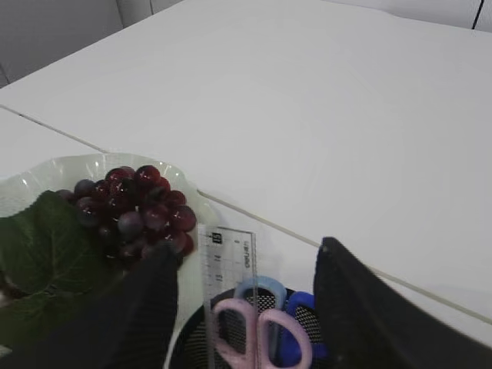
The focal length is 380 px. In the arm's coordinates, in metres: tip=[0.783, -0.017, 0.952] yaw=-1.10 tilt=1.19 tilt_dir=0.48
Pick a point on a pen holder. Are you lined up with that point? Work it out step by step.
Pen holder: pixel (196, 341)
Spot straight below the gripper: (246, 338)
Gap right in the image ≈ -0.024 m
Gap up in the image ≈ 0.003 m
Image right, in the arm's axes = (cos(yaw), sin(yaw)) = (cos(-1.10), sin(-1.10)) = (0.454, -0.891)
Image up, in the arm's axes = (-sin(yaw), cos(yaw)) = (0.891, 0.454)
Move = gap right * image right + gap up * image up = -0.024 * (0.454, -0.891) + 0.003 * (0.891, 0.454) = (-0.008, 0.023) m
New position = tip + move = (0.783, -0.017) + (-0.008, 0.023) = (0.775, 0.006) m
Distance to move = sqrt((-0.008)^2 + 0.023^2) = 0.024 m
Lined up (within 0.02 m)? 0.024 >= 0.02, so no
